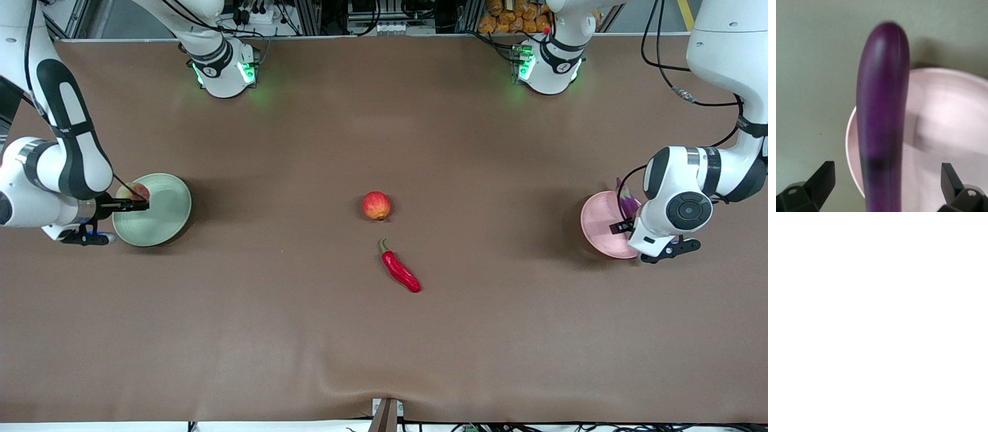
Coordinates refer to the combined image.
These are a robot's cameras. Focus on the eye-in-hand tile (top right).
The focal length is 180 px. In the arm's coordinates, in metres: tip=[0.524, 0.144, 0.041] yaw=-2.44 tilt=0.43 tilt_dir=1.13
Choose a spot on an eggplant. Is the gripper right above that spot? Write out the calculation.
Eggplant: at (882, 126)
Spot straight below the gripper: (888, 173)
Error right in the picture ≈ 0.008 m, ignoring height (the point only appears left of the landing spot because of the viewpoint)
Error up in the picture ≈ 0.055 m
Picture right, in the arm's axes = (cos(yaw), sin(yaw)) = (cos(-2.44), sin(-2.44)) = (-0.764, -0.645)
Picture up, in the arm's axes = (-sin(yaw), cos(yaw)) = (0.645, -0.764)
Move = error right · picture right + error up · picture up = 0.008 · (-0.764, -0.645) + 0.055 · (0.645, -0.764) = (0.029, -0.047) m
Goal = tip + move = (0.524, 0.144) + (0.029, -0.047) = (0.553, 0.097) m
Length of the move = √(0.029² + (-0.047)²) = 0.055 m
Lined up (within 0.02 m)? 0.055 ≥ 0.02, so no
